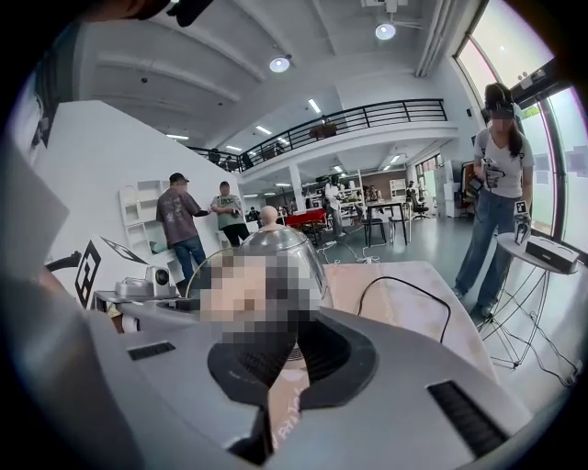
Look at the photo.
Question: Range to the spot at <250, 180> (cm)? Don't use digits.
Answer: Five hundred thirty-three centimetres

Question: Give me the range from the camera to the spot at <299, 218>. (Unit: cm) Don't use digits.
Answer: Two hundred eighty-nine centimetres

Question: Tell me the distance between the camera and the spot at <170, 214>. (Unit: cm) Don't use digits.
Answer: One hundred forty-eight centimetres

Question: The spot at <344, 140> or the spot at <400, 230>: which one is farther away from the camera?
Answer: The spot at <344, 140>

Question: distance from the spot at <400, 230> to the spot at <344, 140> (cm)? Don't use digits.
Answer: Two hundred eighty-eight centimetres

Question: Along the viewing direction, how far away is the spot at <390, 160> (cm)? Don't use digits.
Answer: Four hundred fifty-five centimetres

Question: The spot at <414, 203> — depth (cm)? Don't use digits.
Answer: Four hundred twenty-one centimetres

